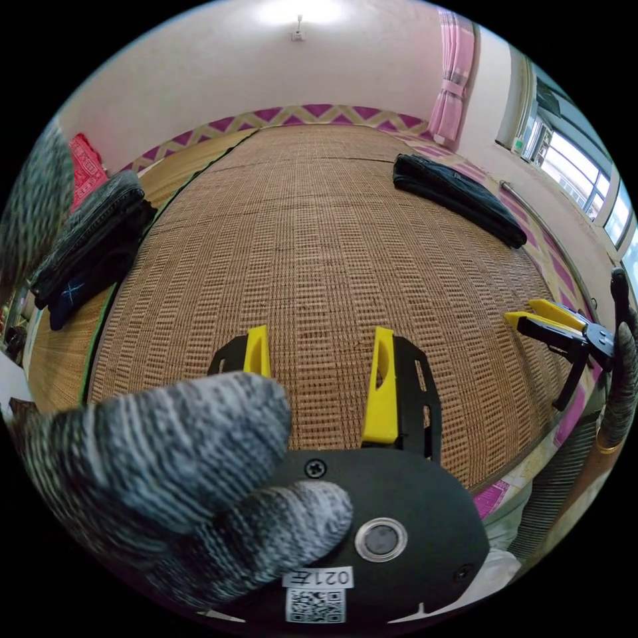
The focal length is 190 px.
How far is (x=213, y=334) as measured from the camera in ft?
0.446

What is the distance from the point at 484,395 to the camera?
0.113 metres

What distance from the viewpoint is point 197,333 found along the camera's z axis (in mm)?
136
